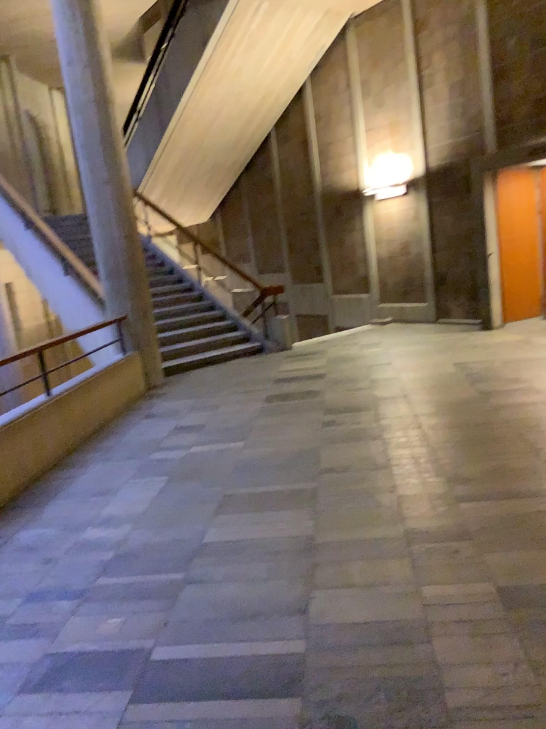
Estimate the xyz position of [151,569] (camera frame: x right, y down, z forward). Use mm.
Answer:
(-581, 1021, 2900)

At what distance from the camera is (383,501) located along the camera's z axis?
3.30 meters

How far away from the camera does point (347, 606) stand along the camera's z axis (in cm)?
240

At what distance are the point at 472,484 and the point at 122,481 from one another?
7.44ft

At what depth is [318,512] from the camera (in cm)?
327

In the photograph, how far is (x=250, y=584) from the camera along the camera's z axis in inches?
105

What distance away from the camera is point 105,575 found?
9.51 ft

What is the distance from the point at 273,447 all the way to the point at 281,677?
2.33m

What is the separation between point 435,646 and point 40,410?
11.6 feet

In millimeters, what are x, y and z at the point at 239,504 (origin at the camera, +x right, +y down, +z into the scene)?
(-190, 854, 3504)

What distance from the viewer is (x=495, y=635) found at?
2115 mm

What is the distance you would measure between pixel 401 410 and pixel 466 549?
2.17m

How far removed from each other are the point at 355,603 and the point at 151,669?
817 millimetres

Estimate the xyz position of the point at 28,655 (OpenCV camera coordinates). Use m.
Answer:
(-0.95, 1.17, 2.36)

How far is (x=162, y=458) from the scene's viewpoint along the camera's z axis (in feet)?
14.6

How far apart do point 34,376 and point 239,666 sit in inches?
132

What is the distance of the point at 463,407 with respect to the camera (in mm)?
4699

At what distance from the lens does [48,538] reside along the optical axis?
11.1 feet
